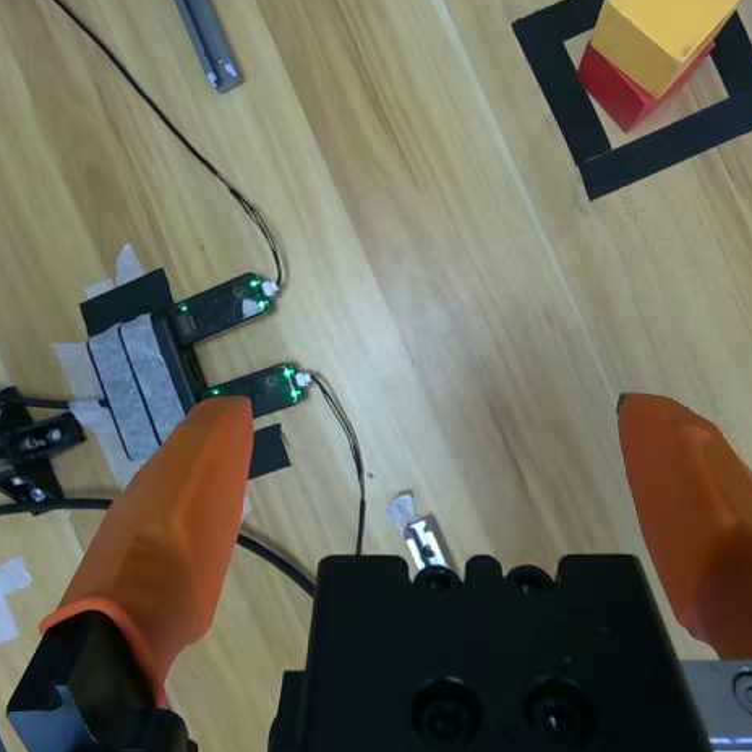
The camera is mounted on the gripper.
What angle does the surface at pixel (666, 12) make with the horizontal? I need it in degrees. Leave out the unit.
0
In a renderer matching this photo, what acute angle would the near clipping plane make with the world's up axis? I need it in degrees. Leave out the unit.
80
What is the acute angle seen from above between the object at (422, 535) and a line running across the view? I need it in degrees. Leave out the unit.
60
